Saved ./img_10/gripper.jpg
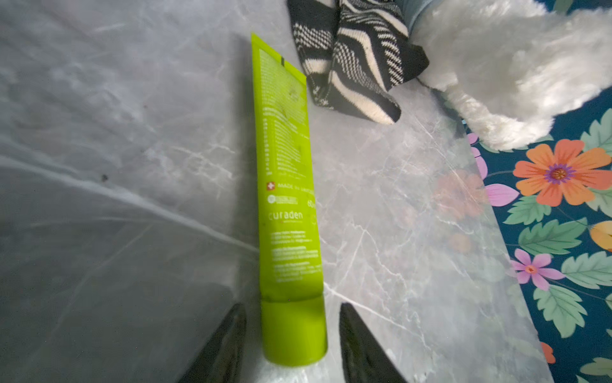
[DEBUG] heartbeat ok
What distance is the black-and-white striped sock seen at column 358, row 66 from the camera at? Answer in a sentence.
By my estimate, the black-and-white striped sock seen at column 358, row 66 is 6.7in from the camera.
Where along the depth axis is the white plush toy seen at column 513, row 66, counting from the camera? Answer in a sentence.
The white plush toy seen at column 513, row 66 appears at a camera distance of 6.0in.
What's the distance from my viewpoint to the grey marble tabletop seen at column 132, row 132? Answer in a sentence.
The grey marble tabletop seen at column 132, row 132 has a depth from the camera of 3.6in.
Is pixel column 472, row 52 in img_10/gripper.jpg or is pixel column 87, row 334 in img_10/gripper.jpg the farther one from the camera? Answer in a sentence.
Of pixel column 472, row 52 in img_10/gripper.jpg and pixel column 87, row 334 in img_10/gripper.jpg, the one sitting further away is pixel column 472, row 52 in img_10/gripper.jpg.
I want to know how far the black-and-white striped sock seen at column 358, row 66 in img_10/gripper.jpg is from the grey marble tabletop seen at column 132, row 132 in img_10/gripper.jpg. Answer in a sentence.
The 3D distance between the black-and-white striped sock seen at column 358, row 66 in img_10/gripper.jpg and the grey marble tabletop seen at column 132, row 132 in img_10/gripper.jpg comes to 6.2in.
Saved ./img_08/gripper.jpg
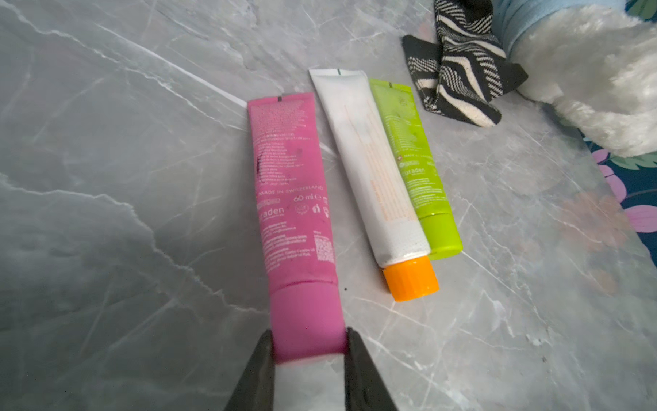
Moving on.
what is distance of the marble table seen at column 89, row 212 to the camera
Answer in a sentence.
By my estimate, the marble table seen at column 89, row 212 is 4.4in from the camera.
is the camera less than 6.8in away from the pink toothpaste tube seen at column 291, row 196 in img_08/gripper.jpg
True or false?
True
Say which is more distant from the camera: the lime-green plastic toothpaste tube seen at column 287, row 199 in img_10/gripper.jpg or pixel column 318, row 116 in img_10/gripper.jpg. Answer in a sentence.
Comparing the lime-green plastic toothpaste tube seen at column 287, row 199 in img_10/gripper.jpg with pixel column 318, row 116 in img_10/gripper.jpg, the object at greater depth is pixel column 318, row 116 in img_10/gripper.jpg.
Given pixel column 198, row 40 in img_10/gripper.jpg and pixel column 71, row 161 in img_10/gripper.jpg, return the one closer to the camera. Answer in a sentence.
Of pixel column 198, row 40 in img_10/gripper.jpg and pixel column 71, row 161 in img_10/gripper.jpg, the lower depth value goes to pixel column 71, row 161 in img_10/gripper.jpg.
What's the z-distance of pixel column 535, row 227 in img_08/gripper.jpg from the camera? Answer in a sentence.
Looking through the camera, pixel column 535, row 227 in img_08/gripper.jpg is about 9.9in away.
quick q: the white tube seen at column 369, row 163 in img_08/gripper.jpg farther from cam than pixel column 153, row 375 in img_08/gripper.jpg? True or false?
True
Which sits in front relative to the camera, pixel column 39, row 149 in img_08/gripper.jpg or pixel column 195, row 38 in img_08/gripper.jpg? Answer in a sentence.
When pixel column 39, row 149 in img_08/gripper.jpg and pixel column 195, row 38 in img_08/gripper.jpg are compared by distance to the camera, the closer is pixel column 39, row 149 in img_08/gripper.jpg.
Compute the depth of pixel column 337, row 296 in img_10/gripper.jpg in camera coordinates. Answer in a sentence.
Measured from the camera, pixel column 337, row 296 in img_10/gripper.jpg is 5.1in away.
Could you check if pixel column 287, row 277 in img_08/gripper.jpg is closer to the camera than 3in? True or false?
False
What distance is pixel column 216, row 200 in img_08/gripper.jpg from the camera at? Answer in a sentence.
The z-distance from the camera to pixel column 216, row 200 in img_08/gripper.jpg is 5.4in.
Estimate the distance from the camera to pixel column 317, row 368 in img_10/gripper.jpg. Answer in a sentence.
From the lens, pixel column 317, row 368 in img_10/gripper.jpg is about 4.4in away.
